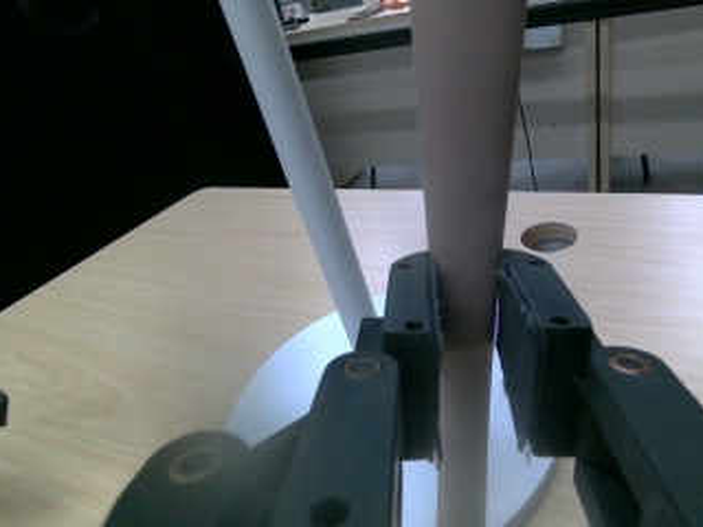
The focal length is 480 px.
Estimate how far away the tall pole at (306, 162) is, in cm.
20.7
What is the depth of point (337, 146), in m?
1.876
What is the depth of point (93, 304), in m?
0.504
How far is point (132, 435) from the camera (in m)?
0.326
